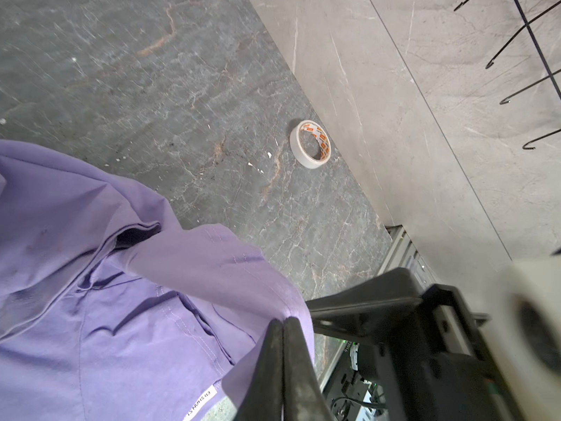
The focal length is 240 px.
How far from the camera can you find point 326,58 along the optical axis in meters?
0.506

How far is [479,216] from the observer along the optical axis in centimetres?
47.6

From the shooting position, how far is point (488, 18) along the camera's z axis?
0.330 metres

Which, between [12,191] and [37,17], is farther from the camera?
[37,17]

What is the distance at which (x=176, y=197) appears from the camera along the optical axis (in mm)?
324

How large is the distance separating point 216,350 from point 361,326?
0.229m

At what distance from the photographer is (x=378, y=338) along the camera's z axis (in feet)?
0.465

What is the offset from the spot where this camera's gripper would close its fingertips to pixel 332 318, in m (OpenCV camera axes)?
(0.030, 0.012, 0.046)

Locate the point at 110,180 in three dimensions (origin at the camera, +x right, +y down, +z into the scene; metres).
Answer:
(-0.173, -0.030, 0.242)

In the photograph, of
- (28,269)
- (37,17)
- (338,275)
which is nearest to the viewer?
(28,269)

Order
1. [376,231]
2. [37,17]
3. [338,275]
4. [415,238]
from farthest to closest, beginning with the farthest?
[415,238] → [376,231] → [338,275] → [37,17]

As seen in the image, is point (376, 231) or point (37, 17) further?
point (376, 231)

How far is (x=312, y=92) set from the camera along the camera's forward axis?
0.567 m

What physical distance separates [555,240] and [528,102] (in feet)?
0.805

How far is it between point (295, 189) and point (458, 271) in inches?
17.94

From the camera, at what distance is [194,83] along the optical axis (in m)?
0.381

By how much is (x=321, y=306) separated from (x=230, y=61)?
444mm

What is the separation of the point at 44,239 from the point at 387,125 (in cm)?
56.1

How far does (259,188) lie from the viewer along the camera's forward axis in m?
0.400

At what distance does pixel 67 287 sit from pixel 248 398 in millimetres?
247

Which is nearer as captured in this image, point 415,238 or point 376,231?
point 376,231

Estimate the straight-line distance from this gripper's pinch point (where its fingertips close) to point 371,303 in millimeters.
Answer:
60

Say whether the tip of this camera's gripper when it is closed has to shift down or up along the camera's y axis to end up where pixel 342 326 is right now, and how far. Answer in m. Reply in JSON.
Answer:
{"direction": "down", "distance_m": 0.019}

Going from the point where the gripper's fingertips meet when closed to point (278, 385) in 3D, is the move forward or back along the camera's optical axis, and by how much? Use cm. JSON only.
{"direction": "back", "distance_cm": 3.0}

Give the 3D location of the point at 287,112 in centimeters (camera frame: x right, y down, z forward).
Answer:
(1.5, -19.1, 48.1)

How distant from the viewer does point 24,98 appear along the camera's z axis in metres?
0.263

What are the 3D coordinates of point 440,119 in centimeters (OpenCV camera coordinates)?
(30.1, -16.0, 43.1)
